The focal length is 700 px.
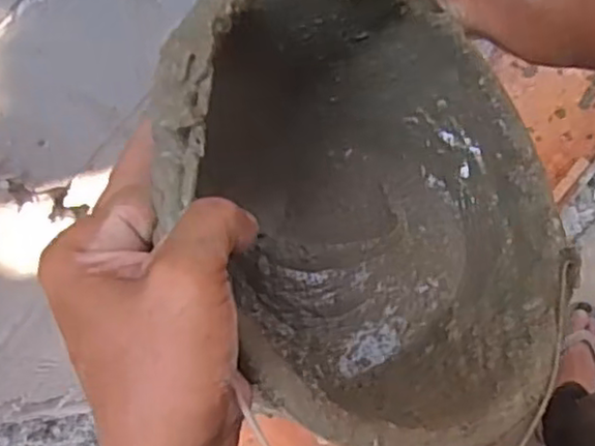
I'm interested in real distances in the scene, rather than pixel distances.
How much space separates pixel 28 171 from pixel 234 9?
331 millimetres

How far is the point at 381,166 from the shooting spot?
51.9 centimetres

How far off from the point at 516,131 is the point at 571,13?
0.24m

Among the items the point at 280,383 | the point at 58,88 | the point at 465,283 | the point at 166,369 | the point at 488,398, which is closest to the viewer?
the point at 166,369

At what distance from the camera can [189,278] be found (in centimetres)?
23.9

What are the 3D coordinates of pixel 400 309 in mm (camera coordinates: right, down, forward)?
(72, 61, 484)

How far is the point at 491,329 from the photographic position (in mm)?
440

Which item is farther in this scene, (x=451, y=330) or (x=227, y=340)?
(x=451, y=330)

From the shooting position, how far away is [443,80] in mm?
479

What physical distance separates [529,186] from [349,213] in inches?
4.96

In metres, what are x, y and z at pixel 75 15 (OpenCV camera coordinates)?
(-0.161, -0.151, 0.517)

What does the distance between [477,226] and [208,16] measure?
0.26m

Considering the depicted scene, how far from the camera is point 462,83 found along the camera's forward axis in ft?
1.55

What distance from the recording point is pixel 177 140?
0.29 m

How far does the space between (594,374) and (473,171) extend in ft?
2.94

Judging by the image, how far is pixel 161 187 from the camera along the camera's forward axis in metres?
0.28

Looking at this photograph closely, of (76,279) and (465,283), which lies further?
(465,283)

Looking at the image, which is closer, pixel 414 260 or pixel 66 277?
pixel 66 277

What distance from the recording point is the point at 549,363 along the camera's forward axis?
0.40 m

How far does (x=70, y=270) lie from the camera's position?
0.26 metres

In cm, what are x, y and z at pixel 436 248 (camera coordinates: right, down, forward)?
(9.9, 1.9, 49.6)

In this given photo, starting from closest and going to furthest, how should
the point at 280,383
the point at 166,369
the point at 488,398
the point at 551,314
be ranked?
the point at 166,369
the point at 280,383
the point at 488,398
the point at 551,314

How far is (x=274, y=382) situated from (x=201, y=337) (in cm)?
5.7
